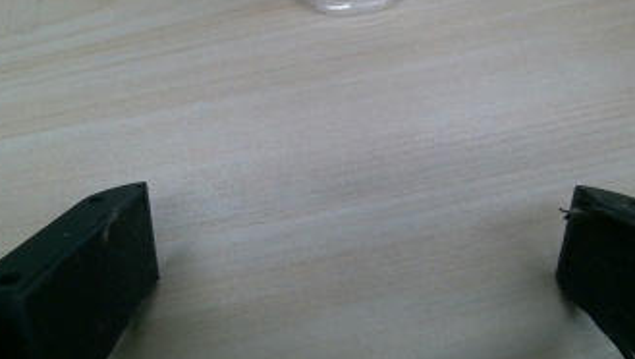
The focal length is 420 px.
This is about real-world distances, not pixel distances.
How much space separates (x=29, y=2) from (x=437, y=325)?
156mm

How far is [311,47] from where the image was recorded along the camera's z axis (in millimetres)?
125

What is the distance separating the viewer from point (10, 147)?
0.361ft

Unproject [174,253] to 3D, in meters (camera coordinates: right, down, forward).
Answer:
(-0.033, 0.017, 0.096)

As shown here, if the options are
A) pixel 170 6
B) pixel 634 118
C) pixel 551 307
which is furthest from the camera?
pixel 170 6

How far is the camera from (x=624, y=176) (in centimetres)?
10.4

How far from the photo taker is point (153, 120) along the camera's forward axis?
0.114 m

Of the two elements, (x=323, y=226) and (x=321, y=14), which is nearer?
(x=323, y=226)

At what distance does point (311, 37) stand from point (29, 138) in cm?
8.3

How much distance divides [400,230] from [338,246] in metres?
0.015

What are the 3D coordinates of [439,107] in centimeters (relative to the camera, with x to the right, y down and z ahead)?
(3.3, -2.0, 11.4)

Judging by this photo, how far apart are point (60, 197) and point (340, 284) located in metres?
0.072

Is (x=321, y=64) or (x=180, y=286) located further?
(x=321, y=64)

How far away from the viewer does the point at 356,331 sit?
88 mm

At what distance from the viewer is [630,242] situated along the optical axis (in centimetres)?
6.7

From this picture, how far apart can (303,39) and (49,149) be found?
7.7 cm

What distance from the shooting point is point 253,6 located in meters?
0.134

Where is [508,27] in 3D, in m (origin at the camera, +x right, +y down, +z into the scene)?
(0.059, -0.047, 0.128)

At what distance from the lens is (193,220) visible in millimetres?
100

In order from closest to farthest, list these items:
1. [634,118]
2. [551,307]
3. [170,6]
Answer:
[551,307] < [634,118] < [170,6]

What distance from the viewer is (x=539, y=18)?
13.0 cm

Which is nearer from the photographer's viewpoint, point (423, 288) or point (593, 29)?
point (423, 288)

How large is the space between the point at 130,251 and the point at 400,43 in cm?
9.5
